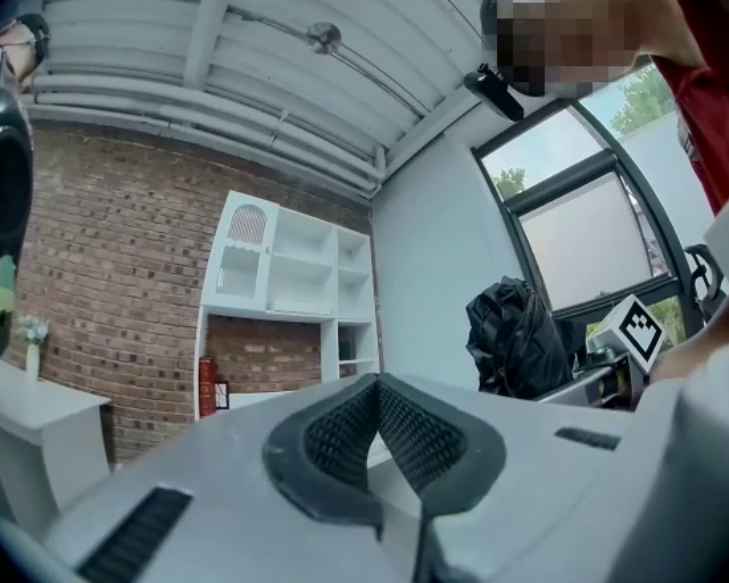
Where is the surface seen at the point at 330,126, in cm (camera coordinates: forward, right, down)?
(152.9, -33.4, -154.5)

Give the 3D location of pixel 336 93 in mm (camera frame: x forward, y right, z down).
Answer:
(1229, -258, -1652)

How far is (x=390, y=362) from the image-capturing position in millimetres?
1653

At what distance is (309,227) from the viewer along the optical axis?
1.35 metres

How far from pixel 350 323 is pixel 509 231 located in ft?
4.17

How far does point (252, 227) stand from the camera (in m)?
1.01

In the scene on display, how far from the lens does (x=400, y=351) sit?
158.2cm

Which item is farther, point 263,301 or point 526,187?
point 526,187

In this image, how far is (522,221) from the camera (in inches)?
47.07

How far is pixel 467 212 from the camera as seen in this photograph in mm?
1260

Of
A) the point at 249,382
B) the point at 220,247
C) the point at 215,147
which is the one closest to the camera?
the point at 220,247

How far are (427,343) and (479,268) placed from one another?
64.1 cm

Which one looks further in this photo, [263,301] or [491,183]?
[491,183]

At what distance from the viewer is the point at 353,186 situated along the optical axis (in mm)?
1829

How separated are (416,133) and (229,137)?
1.61 meters

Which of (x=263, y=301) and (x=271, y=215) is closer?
(x=263, y=301)

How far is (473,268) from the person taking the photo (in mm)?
1200

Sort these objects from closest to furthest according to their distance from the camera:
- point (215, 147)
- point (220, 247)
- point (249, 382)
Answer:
point (220, 247)
point (249, 382)
point (215, 147)

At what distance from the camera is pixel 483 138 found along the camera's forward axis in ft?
4.34

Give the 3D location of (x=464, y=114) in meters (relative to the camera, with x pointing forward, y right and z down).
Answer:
(1.216, 0.840, -1.490)

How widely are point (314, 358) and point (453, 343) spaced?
3.120 feet

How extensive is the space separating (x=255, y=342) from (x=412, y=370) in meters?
1.12

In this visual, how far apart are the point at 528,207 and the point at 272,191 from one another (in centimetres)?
200.9
